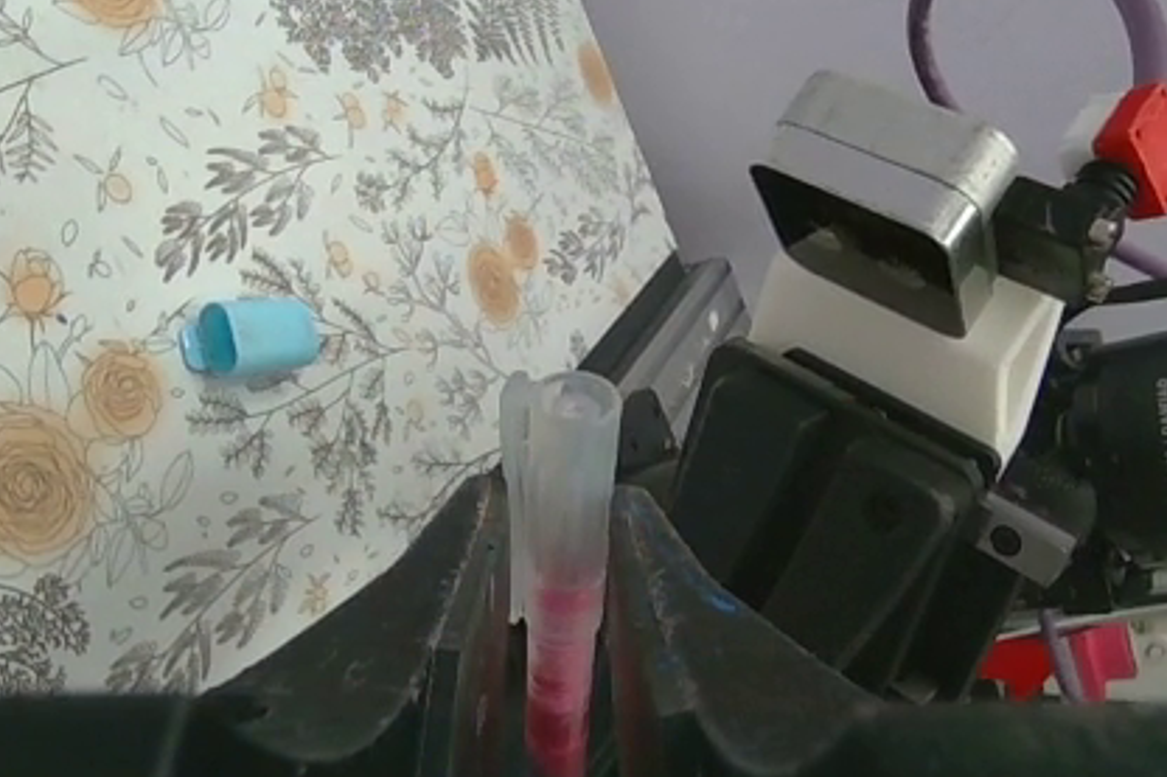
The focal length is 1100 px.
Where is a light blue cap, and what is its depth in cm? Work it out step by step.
Position in the image: (242, 338)
Endpoints: (180, 343), (317, 333)
Size in pixels = sqrt((317 - 180)**2 + (343 - 333)**2) = 137 px
Real size ~ 4.4 cm
Depth = focal length * real size / size in pixels = 1100 * 4.4 / 137 = 35.3 cm
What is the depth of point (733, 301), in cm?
77.9
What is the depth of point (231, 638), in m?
0.335
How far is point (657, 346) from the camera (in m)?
0.661
